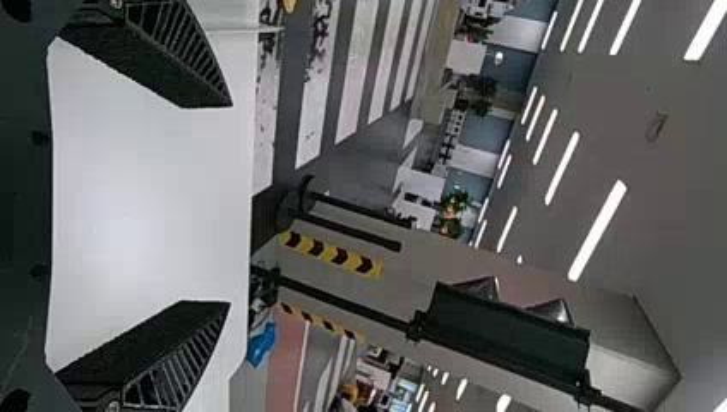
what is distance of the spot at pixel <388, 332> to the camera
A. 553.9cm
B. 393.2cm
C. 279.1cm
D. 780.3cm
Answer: C
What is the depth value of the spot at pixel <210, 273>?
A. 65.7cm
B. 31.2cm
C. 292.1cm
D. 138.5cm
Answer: A
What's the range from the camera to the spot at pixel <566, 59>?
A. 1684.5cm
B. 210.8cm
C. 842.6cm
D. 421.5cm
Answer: C
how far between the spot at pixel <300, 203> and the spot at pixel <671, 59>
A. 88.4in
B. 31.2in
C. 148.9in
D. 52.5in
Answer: C
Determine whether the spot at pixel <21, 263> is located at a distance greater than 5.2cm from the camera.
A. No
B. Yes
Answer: B
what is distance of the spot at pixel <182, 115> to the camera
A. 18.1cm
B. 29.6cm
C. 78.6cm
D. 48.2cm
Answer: D
